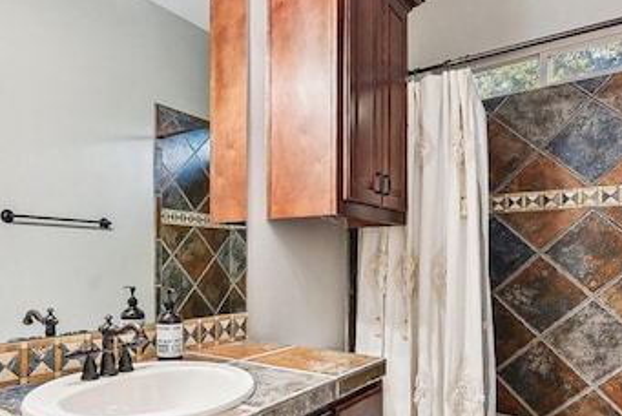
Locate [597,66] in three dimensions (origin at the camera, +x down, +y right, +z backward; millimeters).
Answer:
(-642, 1326, -2577)

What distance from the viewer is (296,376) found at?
1.10m

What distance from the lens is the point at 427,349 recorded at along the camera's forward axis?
2094 mm

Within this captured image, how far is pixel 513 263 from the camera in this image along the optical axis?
2.62m

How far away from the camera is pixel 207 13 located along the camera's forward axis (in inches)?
62.4

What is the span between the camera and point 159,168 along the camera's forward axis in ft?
4.36

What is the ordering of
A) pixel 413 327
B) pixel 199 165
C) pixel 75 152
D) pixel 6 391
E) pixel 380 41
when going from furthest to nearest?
pixel 413 327
pixel 380 41
pixel 199 165
pixel 75 152
pixel 6 391

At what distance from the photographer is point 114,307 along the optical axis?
116cm

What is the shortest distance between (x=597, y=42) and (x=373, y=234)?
1.41 metres

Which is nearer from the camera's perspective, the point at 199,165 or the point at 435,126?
the point at 199,165

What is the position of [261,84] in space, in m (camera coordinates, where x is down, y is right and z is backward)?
(-0.42, -0.18, -1.72)

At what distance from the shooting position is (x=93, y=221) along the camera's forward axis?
3.76ft

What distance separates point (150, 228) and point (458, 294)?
135cm

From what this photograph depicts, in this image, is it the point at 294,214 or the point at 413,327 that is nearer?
the point at 294,214

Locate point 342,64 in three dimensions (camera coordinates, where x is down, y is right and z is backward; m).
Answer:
(-0.43, 0.08, -1.58)

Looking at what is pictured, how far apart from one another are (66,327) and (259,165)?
0.87m

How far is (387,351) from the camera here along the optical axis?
2.14m

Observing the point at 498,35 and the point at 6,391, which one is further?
the point at 498,35

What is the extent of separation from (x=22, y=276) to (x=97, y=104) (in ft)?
1.52

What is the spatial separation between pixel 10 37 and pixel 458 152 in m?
1.71

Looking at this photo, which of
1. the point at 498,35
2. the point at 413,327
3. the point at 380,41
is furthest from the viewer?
the point at 498,35

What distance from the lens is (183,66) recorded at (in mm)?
1460

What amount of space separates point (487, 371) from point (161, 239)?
153 cm
